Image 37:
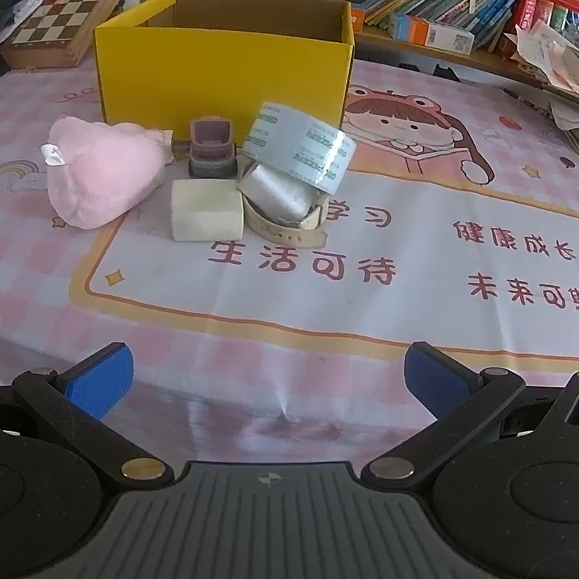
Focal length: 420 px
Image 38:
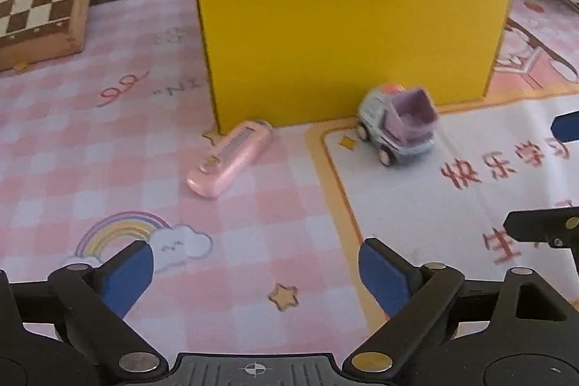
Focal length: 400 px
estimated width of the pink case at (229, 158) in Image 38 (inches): 1.1
